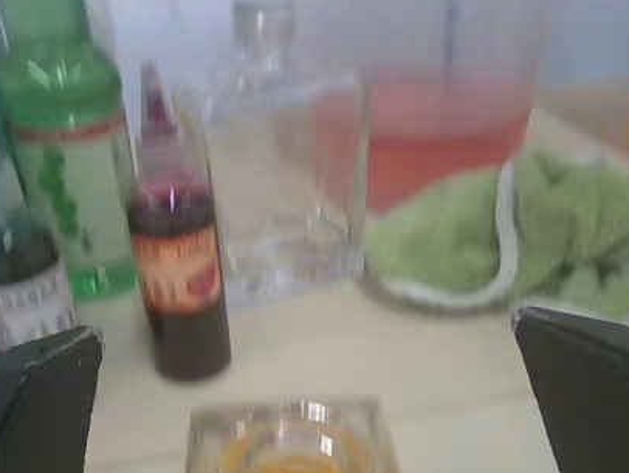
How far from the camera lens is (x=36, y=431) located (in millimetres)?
68

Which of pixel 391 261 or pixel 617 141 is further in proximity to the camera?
pixel 617 141

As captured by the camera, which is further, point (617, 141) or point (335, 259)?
point (617, 141)

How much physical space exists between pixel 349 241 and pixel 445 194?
59 mm

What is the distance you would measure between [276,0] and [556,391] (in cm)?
24.4

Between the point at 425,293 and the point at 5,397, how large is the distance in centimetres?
27.3

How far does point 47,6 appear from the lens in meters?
0.286

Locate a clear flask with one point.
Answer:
[279,166]

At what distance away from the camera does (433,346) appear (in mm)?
313

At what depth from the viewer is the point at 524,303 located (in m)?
0.319

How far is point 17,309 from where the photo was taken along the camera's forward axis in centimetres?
23.3

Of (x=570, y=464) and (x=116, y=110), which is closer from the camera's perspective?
(x=570, y=464)

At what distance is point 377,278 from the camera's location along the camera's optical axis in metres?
0.333

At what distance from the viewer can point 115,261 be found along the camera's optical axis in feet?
1.083

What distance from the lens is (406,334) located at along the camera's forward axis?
32.2 cm

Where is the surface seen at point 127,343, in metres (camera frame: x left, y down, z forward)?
(0.099, 0.057, 0.315)

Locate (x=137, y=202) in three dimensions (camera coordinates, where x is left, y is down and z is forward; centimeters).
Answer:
(7.4, -1.4, 25.0)

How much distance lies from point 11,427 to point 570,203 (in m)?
0.304
